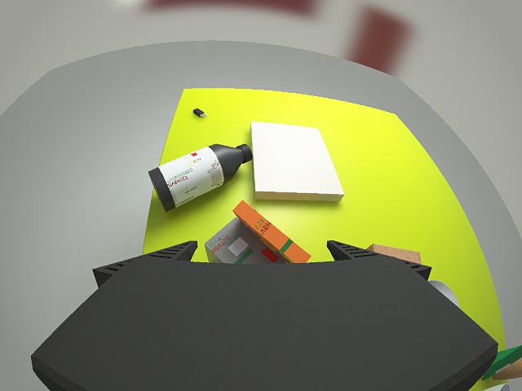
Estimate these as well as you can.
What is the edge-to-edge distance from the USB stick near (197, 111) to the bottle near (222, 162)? 5.7 in
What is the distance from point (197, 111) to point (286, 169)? 9.9 in
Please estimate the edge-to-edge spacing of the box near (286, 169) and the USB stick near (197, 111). 4.0 in
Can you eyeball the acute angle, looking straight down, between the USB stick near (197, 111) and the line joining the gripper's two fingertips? 43°
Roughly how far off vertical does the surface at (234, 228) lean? 90°
